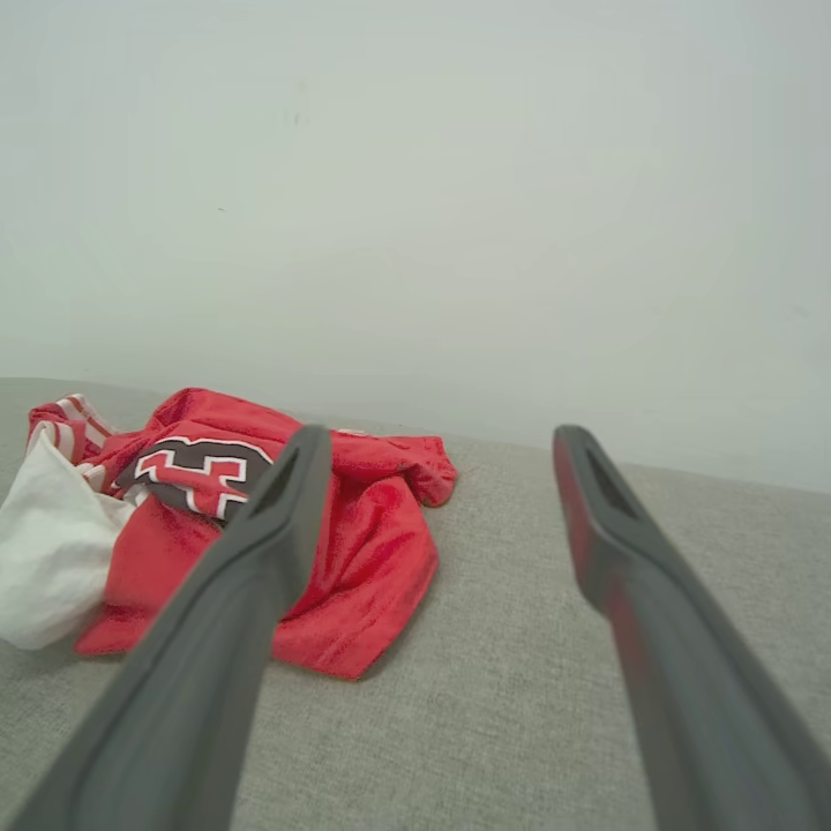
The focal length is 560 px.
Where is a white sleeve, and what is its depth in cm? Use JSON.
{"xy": [57, 526], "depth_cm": 24.3}
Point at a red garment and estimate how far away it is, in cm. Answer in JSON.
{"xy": [195, 457], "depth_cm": 27.2}
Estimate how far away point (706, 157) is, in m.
0.47
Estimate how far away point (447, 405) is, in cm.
63.7
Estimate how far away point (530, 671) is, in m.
0.25
